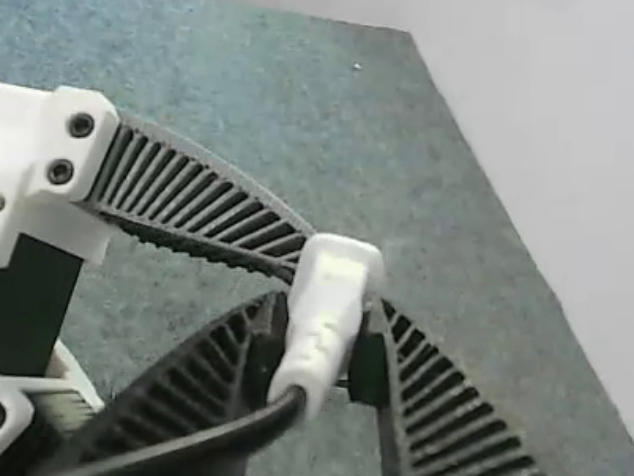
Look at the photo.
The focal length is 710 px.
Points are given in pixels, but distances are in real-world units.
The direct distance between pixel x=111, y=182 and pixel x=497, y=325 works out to 50.3 centimetres.
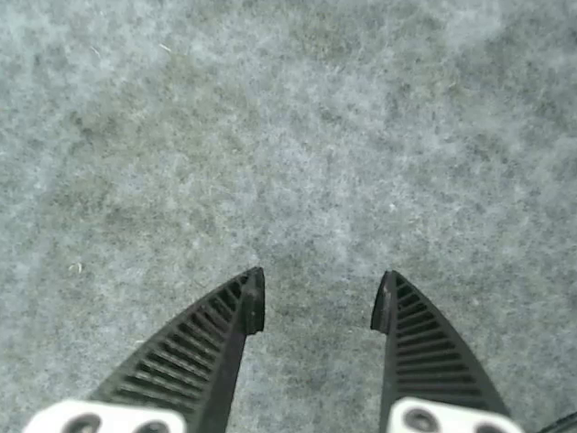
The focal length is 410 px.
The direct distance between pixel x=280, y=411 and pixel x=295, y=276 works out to 4.3 centimetres.
